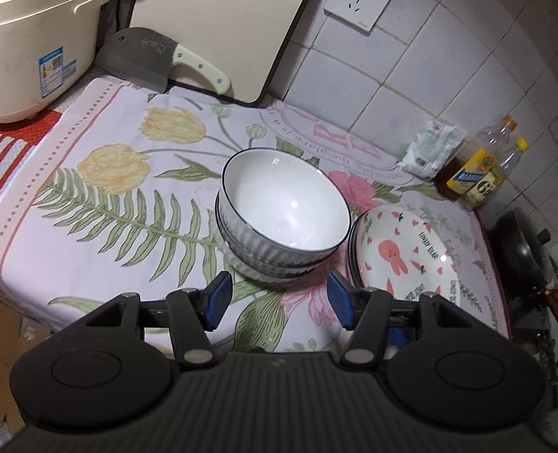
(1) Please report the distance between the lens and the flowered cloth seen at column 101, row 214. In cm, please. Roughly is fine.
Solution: Approximately 25 centimetres
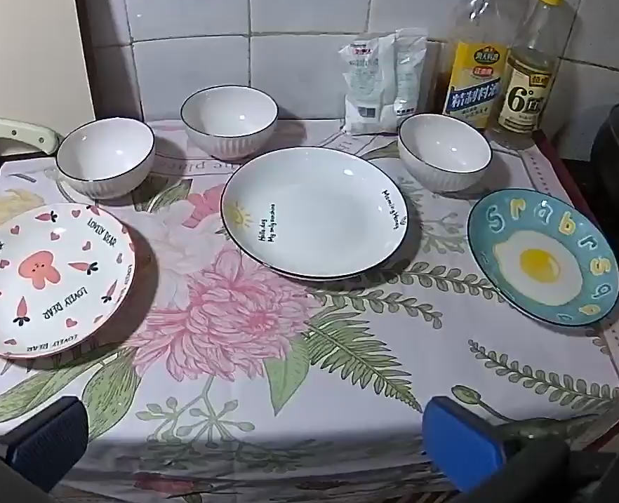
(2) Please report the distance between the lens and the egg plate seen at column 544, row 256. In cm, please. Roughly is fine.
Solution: Approximately 58 centimetres
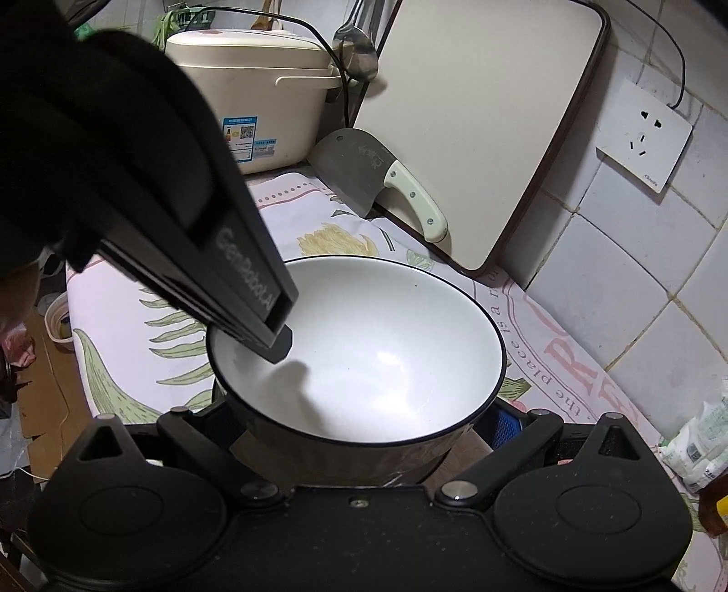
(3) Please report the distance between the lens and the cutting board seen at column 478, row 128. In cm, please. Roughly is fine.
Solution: Approximately 31 centimetres
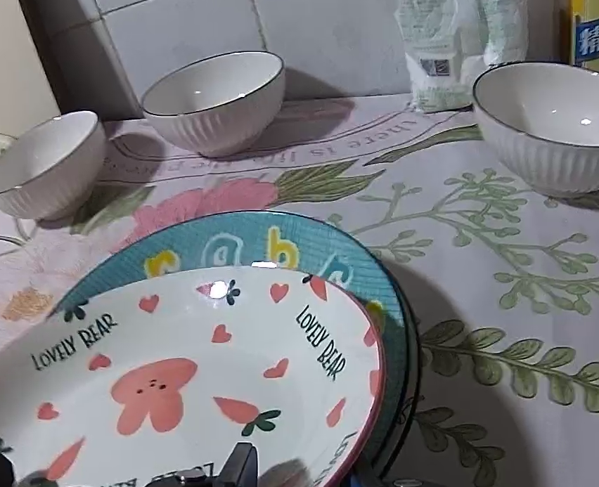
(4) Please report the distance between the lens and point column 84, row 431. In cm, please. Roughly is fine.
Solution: Approximately 19 centimetres
